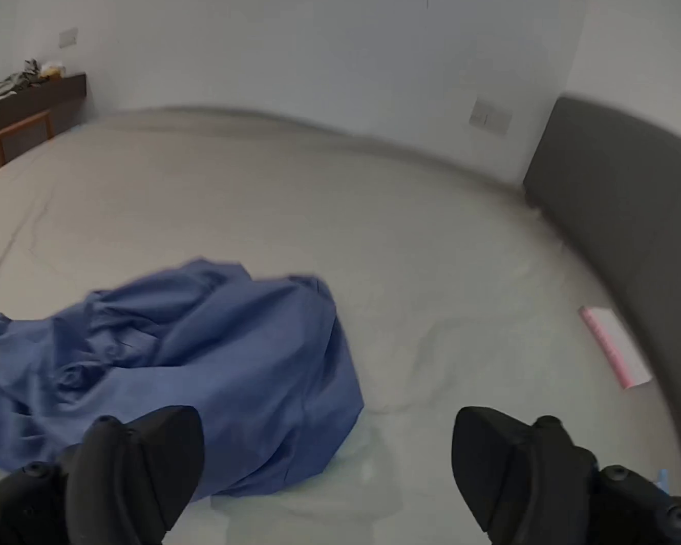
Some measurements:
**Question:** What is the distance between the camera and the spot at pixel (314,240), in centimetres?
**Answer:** Roughly 46.2 centimetres

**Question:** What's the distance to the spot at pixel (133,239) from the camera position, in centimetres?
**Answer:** Roughly 37.6 centimetres

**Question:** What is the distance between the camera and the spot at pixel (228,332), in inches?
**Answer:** Roughly 9.3 inches

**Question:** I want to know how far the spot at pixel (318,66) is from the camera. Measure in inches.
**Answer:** Roughly 38.1 inches

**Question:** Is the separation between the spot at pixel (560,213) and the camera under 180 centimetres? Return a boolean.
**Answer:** True

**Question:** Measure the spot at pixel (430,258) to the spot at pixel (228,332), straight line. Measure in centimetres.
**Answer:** Roughly 37.1 centimetres

